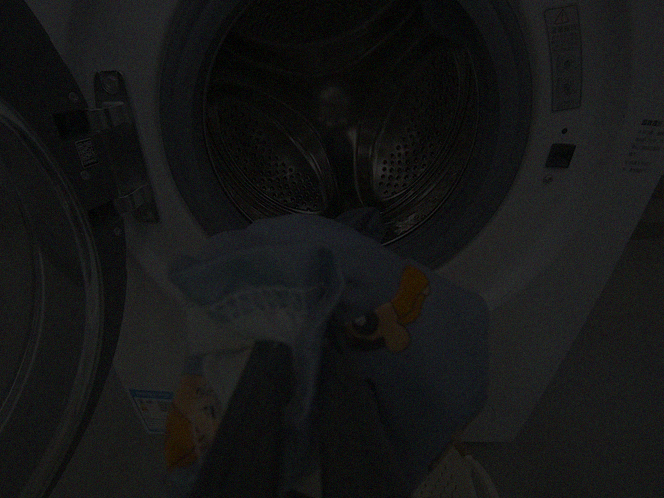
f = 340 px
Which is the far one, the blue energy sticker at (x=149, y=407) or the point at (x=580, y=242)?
The blue energy sticker at (x=149, y=407)

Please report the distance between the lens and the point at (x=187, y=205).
Approx. 34 cm

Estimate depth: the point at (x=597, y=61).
Approx. 28 cm

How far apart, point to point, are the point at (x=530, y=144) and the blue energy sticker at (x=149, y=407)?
Approx. 57 cm

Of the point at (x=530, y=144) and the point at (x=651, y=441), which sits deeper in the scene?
The point at (x=651, y=441)

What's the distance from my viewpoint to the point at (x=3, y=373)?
Approx. 21 cm

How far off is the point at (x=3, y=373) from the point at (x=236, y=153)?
Approx. 53 cm

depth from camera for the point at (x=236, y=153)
Approx. 66 cm

